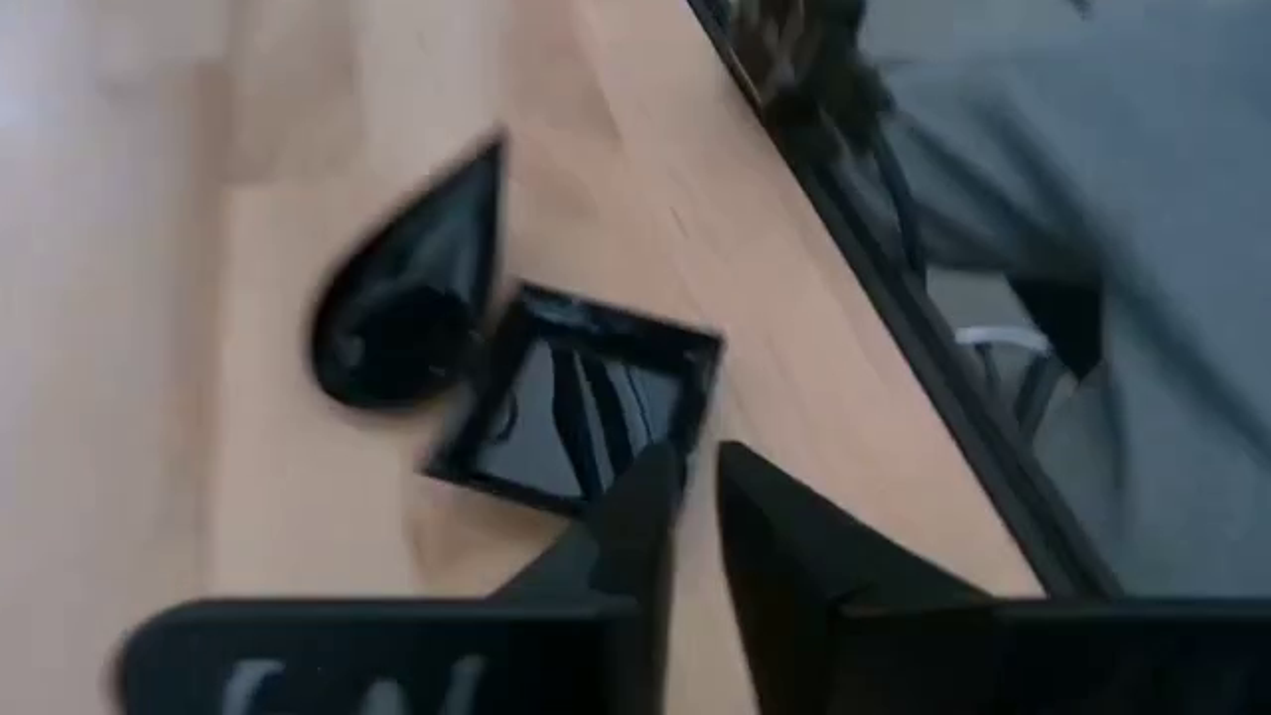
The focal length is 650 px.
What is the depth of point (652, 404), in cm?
18.6
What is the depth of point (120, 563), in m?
0.157
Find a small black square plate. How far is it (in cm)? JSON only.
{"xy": [592, 380], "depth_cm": 18.9}
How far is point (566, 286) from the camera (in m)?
0.217
